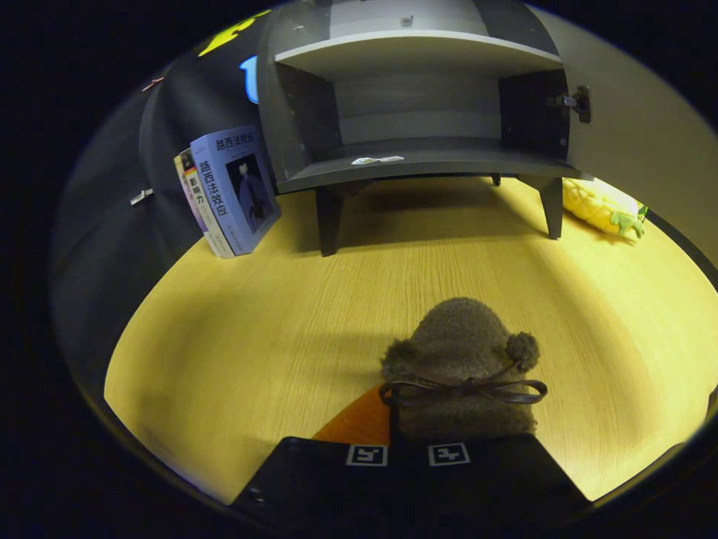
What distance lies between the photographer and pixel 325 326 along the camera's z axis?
231 millimetres

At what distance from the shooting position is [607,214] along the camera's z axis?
22.3 centimetres

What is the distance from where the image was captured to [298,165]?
277mm

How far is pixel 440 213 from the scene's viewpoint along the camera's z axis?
0.369 metres

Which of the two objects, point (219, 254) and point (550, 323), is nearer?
point (550, 323)

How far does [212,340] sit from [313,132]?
0.348 metres

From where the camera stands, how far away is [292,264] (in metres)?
0.335

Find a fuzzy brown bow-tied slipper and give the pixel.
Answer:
(461, 367)

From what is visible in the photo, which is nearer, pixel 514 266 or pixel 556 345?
pixel 556 345

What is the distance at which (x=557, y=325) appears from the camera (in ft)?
0.549

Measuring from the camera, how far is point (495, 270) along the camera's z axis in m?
0.245

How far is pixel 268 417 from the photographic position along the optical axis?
0.161m

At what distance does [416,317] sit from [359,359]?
0.226ft

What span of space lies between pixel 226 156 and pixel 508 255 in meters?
0.460

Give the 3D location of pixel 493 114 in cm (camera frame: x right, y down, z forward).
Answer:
(26.0, -39.2, 36.2)

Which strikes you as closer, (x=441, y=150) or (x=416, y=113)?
(x=441, y=150)

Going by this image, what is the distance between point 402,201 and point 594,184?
359 millimetres

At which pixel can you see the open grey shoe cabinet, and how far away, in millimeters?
(415, 161), 222 millimeters

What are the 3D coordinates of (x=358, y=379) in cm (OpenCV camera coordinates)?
(-0.4, 10.1, 18.0)
